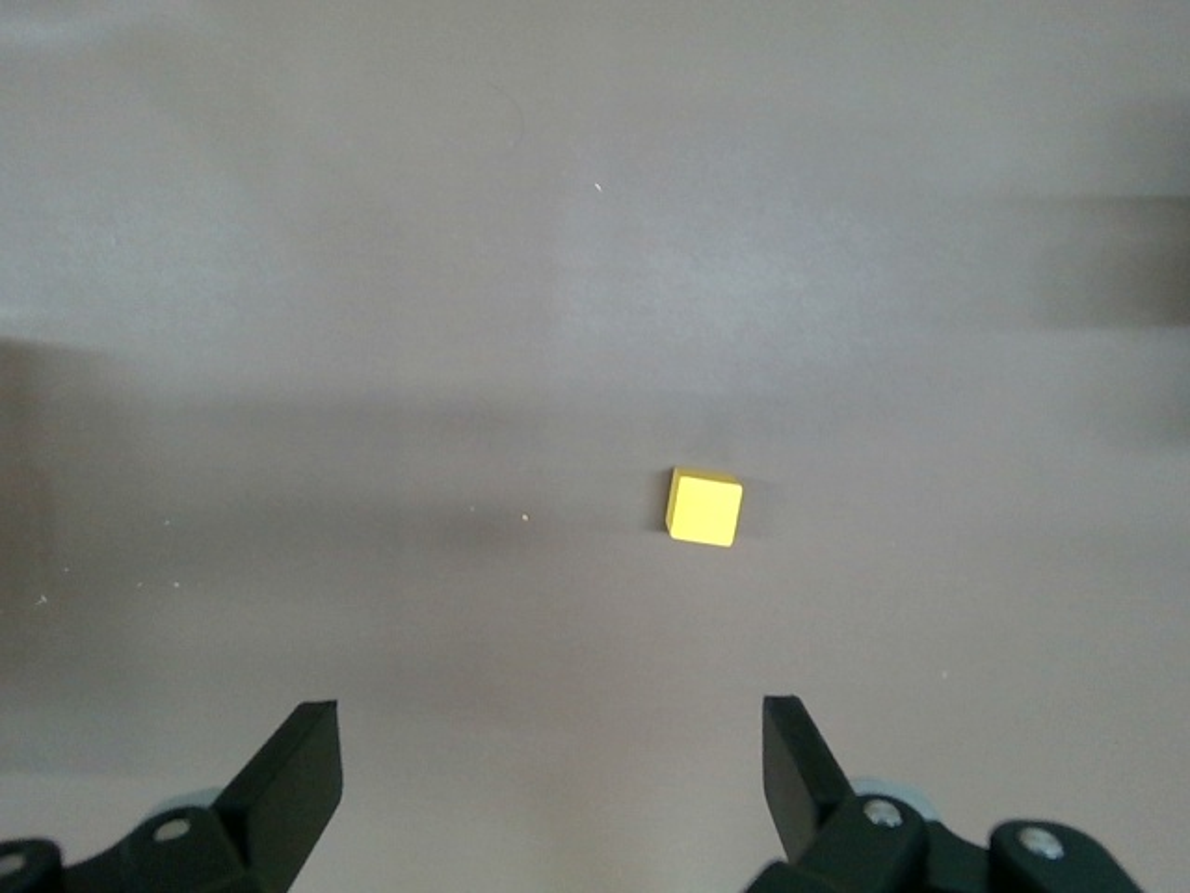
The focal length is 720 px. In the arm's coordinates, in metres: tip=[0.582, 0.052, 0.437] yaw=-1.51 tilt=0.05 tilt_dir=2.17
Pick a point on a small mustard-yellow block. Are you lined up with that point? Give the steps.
Small mustard-yellow block: at (703, 497)
Where the gripper would land: (602, 447)
Offset right in the image: about 0.079 m
Offset up in the image: about -0.034 m
Image right, in the arm's axes = (cos(yaw), sin(yaw)) = (cos(-1.51), sin(-1.51)) = (0.061, -0.998)
Image up, in the arm's axes = (-sin(yaw), cos(yaw)) = (0.998, 0.061)
Move = offset right * image right + offset up * image up = 0.079 * (0.061, -0.998) + (-0.034) * (0.998, 0.061) = (-0.029, -0.081) m
Goal = tip + move = (0.582, 0.052) + (-0.029, -0.081) = (0.553, -0.029) m
Distance to move = sqrt((-0.029)^2 + (-0.081)^2) = 0.086 m
Lined up (within 0.02 m)? 0.086 >= 0.02, so no
